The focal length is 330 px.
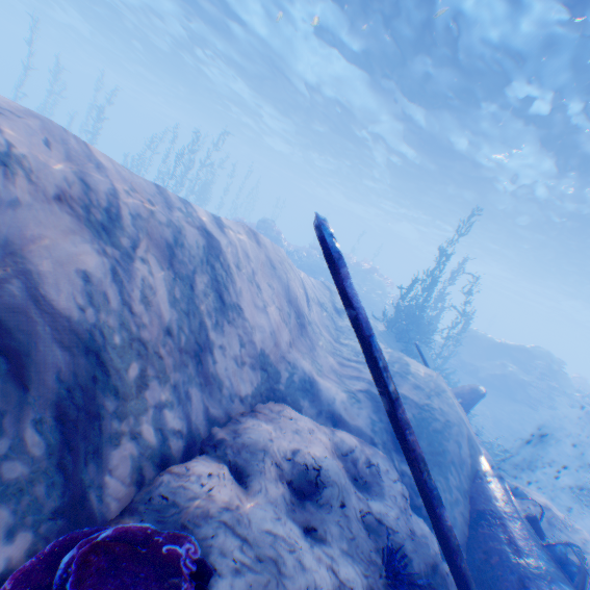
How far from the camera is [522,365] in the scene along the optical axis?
22319 mm

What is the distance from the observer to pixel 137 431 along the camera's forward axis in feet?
11.3

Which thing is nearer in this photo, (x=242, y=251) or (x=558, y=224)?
(x=242, y=251)

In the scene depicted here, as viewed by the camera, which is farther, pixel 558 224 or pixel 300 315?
pixel 558 224

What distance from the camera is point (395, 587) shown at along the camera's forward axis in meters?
3.61

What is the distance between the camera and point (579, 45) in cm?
1023

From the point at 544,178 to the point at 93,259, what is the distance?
22587mm

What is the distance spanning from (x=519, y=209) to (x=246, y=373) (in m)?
26.3

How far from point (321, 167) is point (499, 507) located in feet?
137

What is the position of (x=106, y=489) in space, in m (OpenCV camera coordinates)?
(-1.71, 1.77, 3.02)

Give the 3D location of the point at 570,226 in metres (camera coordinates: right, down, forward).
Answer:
(18.44, -4.59, 22.33)

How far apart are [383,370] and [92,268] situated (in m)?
3.22

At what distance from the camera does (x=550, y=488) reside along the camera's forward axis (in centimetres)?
1497

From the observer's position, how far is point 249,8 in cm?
1735

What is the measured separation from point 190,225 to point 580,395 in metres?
26.2

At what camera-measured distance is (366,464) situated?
5.20 m

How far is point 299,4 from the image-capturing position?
15038 millimetres

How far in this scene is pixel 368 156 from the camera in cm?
2964

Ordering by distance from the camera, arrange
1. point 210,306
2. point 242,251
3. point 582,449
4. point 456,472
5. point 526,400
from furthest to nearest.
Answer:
point 526,400 > point 582,449 > point 456,472 > point 242,251 > point 210,306

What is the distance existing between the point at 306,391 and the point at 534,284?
4972 centimetres

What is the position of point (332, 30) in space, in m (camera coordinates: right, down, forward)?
(1.74, -12.35, 15.59)

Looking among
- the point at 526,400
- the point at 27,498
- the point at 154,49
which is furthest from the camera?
the point at 154,49

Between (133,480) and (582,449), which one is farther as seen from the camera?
(582,449)
